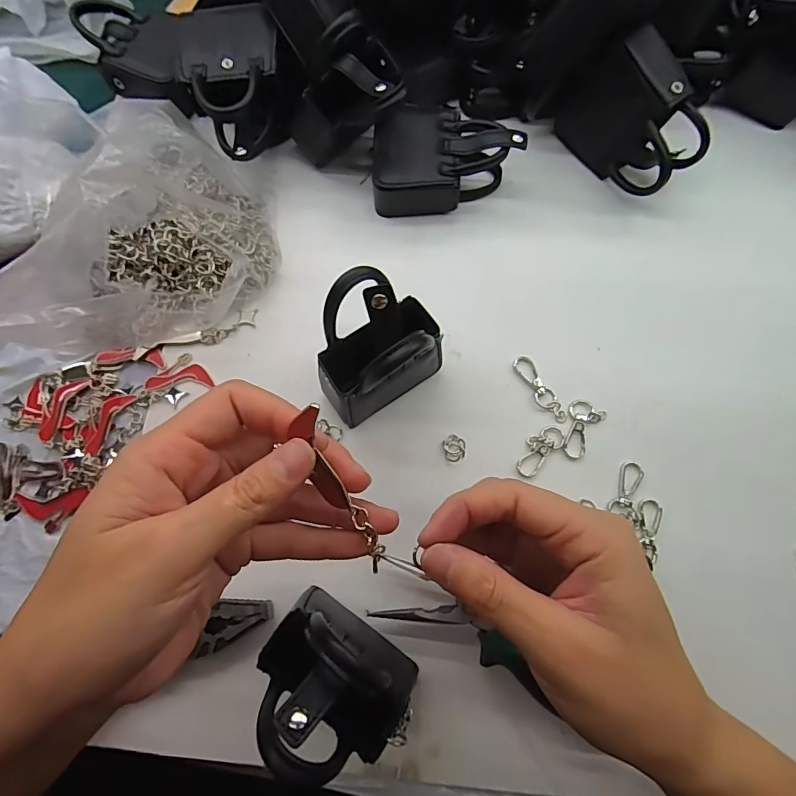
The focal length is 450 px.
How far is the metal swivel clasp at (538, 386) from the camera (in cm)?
30.0
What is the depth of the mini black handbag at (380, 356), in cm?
26.1
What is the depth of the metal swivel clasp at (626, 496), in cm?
28.2
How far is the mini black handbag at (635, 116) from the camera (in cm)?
32.2
